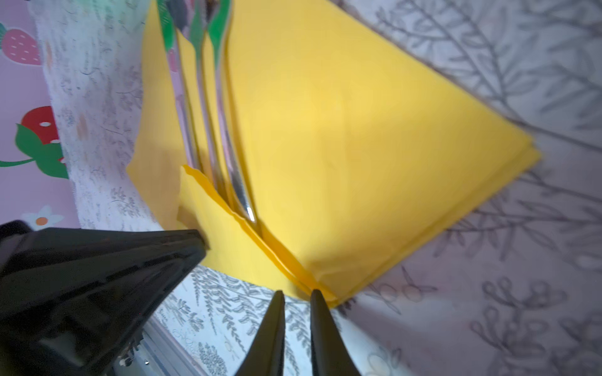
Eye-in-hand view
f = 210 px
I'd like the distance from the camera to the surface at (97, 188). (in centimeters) 33.7
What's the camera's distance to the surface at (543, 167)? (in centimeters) 5.2
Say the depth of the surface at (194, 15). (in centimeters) 11.3
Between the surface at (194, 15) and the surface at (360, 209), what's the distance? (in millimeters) 127
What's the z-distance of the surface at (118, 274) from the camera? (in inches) 4.2
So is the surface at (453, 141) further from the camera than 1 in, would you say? Yep.
